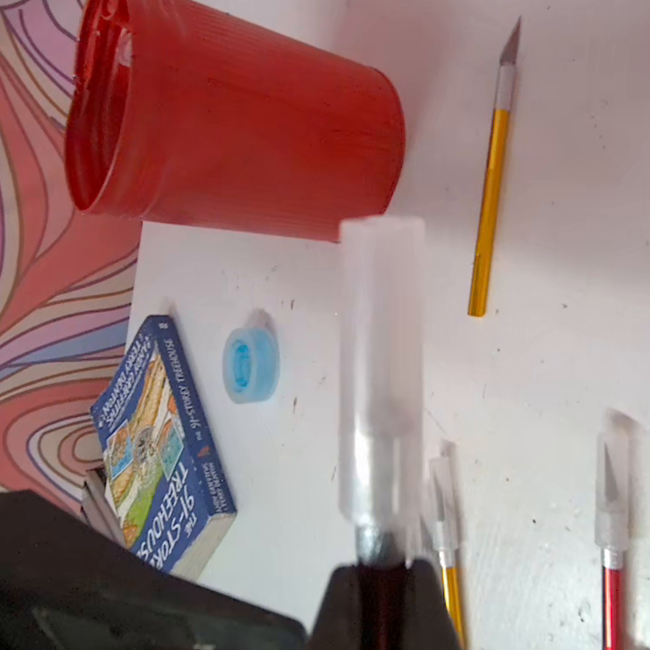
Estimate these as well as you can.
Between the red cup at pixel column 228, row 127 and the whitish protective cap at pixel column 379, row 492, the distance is 20.6 cm.
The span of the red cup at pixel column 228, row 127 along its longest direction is 17.7 cm.
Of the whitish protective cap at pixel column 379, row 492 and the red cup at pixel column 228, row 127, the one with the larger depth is the red cup.
